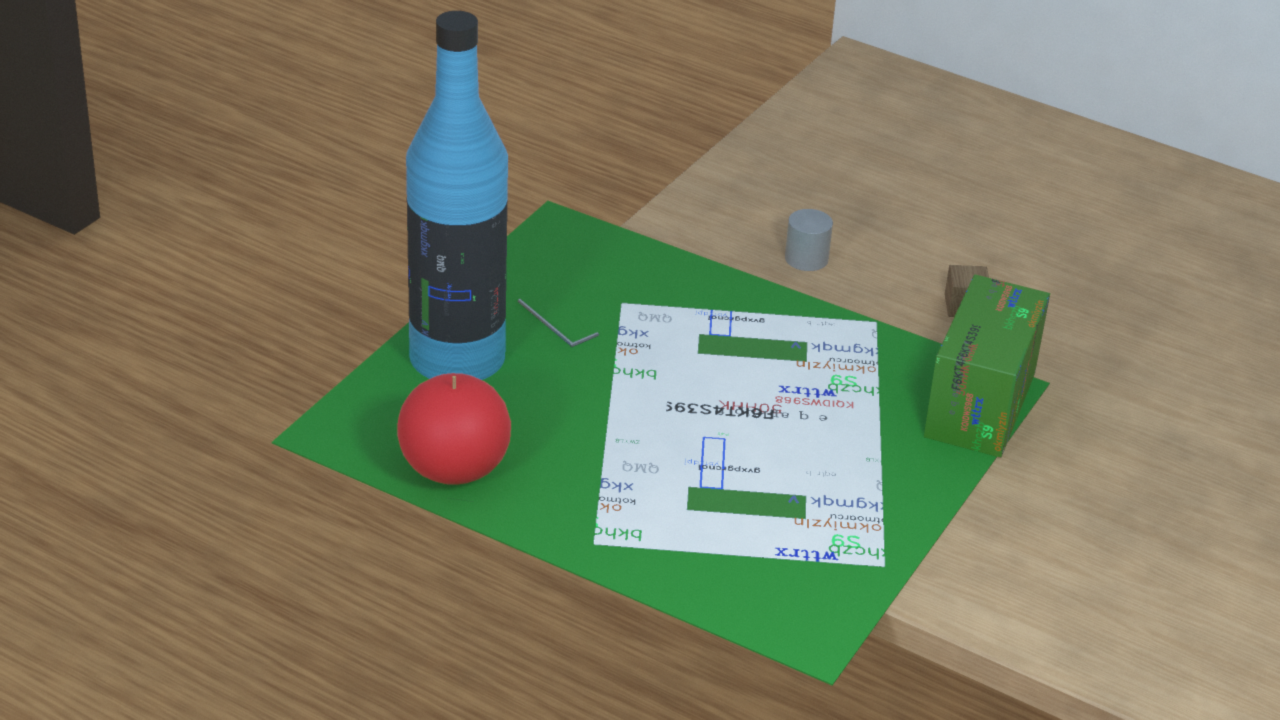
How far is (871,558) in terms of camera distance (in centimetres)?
165.8

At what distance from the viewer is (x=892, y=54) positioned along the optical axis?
2245 millimetres

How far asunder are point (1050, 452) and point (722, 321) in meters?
0.291

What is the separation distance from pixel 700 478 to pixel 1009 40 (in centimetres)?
66.8

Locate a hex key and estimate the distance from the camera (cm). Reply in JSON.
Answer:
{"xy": [555, 330], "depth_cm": 185.4}

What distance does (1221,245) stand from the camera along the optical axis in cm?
200.5

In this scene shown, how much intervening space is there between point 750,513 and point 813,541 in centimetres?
5.3

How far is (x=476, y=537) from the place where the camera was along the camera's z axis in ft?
8.622

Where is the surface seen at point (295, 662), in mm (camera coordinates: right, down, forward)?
(-369, 324, 2457)

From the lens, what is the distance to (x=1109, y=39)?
211.1cm

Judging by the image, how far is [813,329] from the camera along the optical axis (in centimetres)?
187.6

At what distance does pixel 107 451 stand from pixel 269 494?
0.211 metres

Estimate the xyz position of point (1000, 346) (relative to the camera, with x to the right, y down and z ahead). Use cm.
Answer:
(27.2, -1.0, 173.5)

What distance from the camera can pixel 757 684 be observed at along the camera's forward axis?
8.081ft

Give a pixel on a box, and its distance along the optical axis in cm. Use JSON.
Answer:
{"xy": [986, 365], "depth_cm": 171.5}

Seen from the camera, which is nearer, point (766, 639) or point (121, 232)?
point (766, 639)

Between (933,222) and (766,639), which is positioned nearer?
(766,639)

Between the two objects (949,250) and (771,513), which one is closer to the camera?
(771,513)

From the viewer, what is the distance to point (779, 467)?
5.691ft
